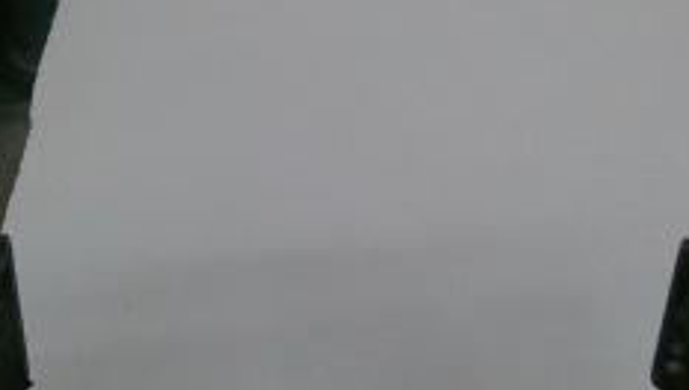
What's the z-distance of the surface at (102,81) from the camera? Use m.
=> roughly 0.215 m
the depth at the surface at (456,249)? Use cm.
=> roughly 17.0 cm
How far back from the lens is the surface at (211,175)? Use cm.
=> roughly 18.8 cm
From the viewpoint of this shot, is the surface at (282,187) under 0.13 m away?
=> nope
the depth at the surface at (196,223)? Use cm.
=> roughly 17.5 cm
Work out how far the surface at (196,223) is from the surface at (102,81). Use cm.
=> roughly 7.5 cm
